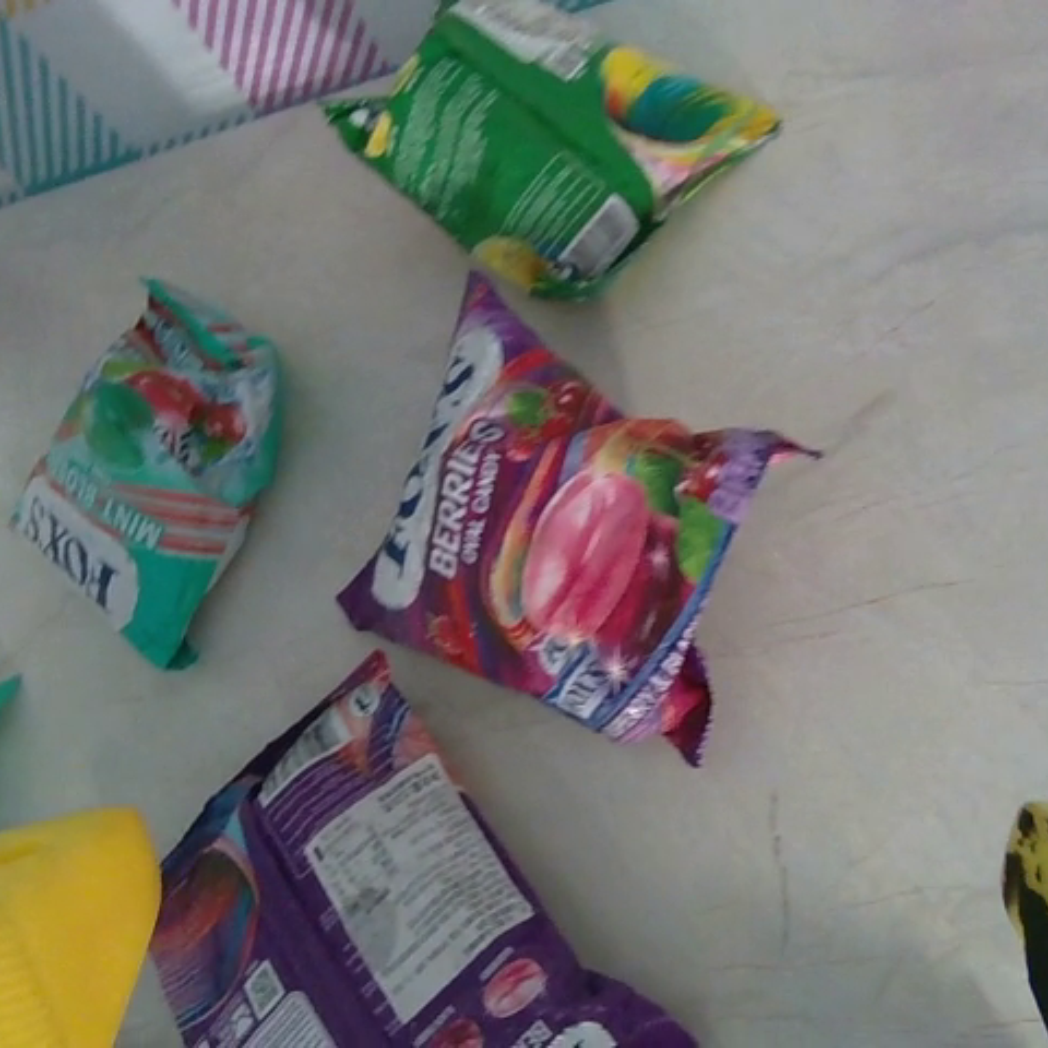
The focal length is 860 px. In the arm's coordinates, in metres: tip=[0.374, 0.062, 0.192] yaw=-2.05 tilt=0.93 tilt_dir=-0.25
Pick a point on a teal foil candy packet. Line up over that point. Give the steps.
Teal foil candy packet: pixel (153, 470)
Where the gripper would land: (757, 900)
Error right in the image ≈ -0.208 m
Error up in the image ≈ 0.153 m
Image right, in the arm's axes = (cos(yaw), sin(yaw)) = (cos(-2.05), sin(-2.05)) = (-0.461, -0.887)
Image up, in the arm's axes = (-sin(yaw), cos(yaw)) = (0.887, -0.461)
Move = error right · image right + error up · image up = -0.208 · (-0.461, -0.887) + 0.153 · (0.887, -0.461) = (0.232, 0.114) m
Target = tip + move = (0.374, 0.062) + (0.232, 0.114) = (0.606, 0.176) m
Distance to move = √(0.232² + 0.114²) = 0.258 m
Lined up before moving (within 0.02 m)? 0.258 ≥ 0.02, so no
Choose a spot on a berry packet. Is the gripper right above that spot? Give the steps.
Berry packet: pixel (553, 551)
Where the gripper would land: (757, 900)
Error right in the image ≈ -0.043 m
Error up in the image ≈ 0.091 m
Image right, in the arm's axes = (cos(yaw), sin(yaw)) = (cos(-2.05), sin(-2.05)) = (-0.461, -0.887)
Image up, in the arm's axes = (-sin(yaw), cos(yaw)) = (0.887, -0.461)
Move = error right · image right + error up · image up = -0.043 · (-0.461, -0.887) + 0.091 · (0.887, -0.461) = (0.101, -0.004) m
Target = tip + move = (0.374, 0.062) + (0.101, -0.004) = (0.475, 0.058) m
Distance to move = √(0.101² + (-0.004)²) = 0.101 m
Lined up (within 0.02 m)? 0.101 ≥ 0.02, so no
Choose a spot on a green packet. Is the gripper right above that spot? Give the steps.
Green packet: pixel (553, 143)
Where the gripper would land: (757, 900)
Error right in the image ≈ -0.042 m
Error up in the image ≈ 0.256 m
Image right, in the arm's axes = (cos(yaw), sin(yaw)) = (cos(-2.05), sin(-2.05)) = (-0.461, -0.887)
Image up, in the arm's axes = (-sin(yaw), cos(yaw)) = (0.887, -0.461)
Move = error right · image right + error up · image up = -0.042 · (-0.461, -0.887) + 0.256 · (0.887, -0.461) = (0.246, -0.081) m
Target = tip + move = (0.374, 0.062) + (0.246, -0.081) = (0.620, -0.019) m
Distance to move = √(0.246² + (-0.081)²) = 0.259 m
Lined up (within 0.02 m)? 0.259 ≥ 0.02, so no
